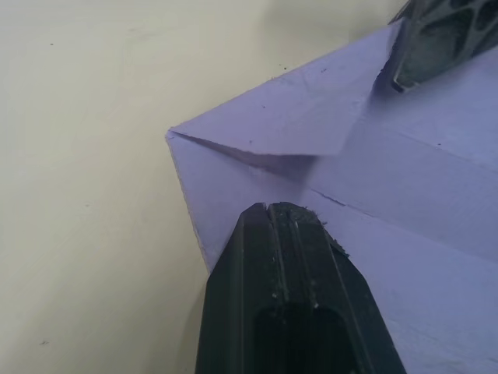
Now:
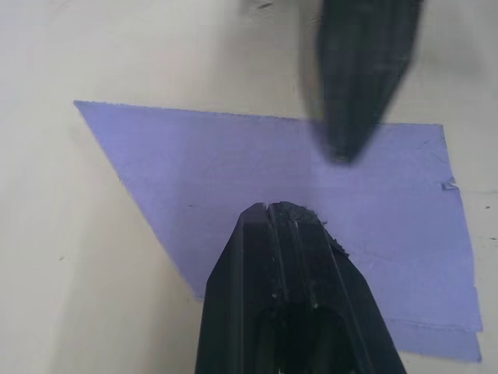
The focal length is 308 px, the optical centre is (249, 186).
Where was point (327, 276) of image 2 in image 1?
on the gripper
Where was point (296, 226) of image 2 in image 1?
on the gripper
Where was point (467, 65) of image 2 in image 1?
out of view
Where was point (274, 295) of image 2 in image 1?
on the gripper
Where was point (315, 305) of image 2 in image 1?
on the gripper
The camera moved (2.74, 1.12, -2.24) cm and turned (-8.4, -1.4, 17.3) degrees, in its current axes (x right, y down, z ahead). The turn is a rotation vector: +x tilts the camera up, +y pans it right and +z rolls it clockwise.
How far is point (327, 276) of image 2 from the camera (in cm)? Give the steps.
Same point in image 1: it moves with the camera, so can't triangulate
Depth by eye ≈ 6.1 cm
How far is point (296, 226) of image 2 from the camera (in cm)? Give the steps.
Same point in image 1: it moves with the camera, so can't triangulate
Depth by eye ≈ 7.2 cm
